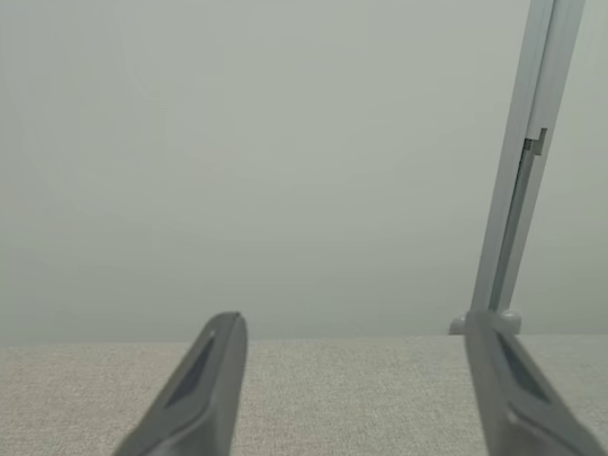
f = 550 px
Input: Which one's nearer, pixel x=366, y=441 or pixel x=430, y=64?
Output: Pixel x=366, y=441
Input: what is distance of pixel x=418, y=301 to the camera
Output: About 72cm
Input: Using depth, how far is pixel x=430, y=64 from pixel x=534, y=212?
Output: About 25cm
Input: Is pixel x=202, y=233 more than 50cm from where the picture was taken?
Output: Yes
